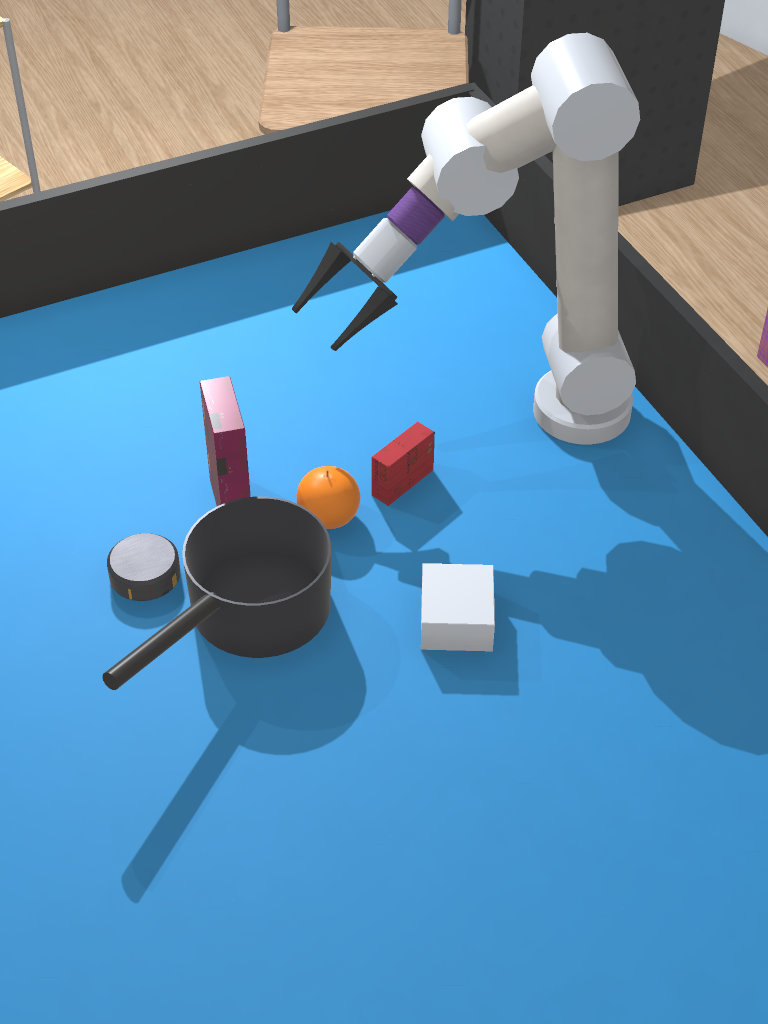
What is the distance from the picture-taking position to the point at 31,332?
7.357 ft

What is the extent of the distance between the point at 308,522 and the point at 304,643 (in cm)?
14.3

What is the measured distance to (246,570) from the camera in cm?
192.5

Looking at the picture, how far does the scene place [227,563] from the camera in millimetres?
1933

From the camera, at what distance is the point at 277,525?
6.269 feet

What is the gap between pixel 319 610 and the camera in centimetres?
183.6

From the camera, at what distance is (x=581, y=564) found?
6.359 ft

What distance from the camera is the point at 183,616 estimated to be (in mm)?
1744

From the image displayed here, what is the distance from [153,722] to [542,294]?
905 millimetres

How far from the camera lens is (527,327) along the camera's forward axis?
2.253 m

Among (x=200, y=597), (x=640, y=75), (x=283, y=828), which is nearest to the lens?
(x=283, y=828)

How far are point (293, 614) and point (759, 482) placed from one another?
602 mm

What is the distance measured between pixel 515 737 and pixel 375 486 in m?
0.402

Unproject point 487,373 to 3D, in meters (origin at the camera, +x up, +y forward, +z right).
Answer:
(0.189, 2.184, 0.142)

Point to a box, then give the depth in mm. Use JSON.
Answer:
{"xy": [402, 463], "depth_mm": 1979}

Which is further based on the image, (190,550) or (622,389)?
(622,389)

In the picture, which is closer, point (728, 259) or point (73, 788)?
point (73, 788)

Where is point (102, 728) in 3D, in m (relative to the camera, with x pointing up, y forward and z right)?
(-0.239, 1.766, -0.311)
